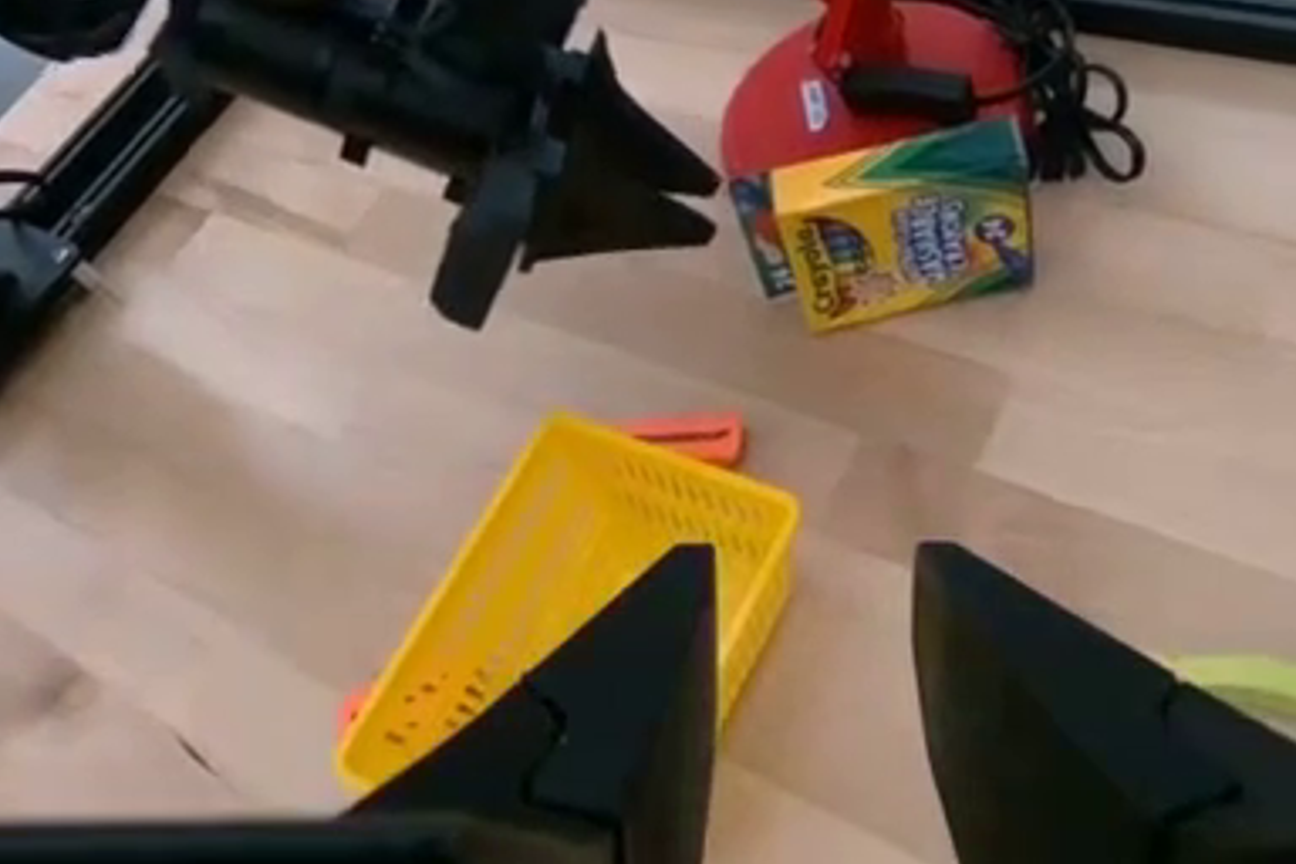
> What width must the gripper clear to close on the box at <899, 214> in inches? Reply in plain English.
The real-world width of the box at <899, 214> is close to 3.8in.
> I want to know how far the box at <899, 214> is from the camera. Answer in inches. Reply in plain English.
The box at <899, 214> lies at roughly 17.1in from the camera.
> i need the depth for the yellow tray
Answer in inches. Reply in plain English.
The depth at the yellow tray is 17.5in.
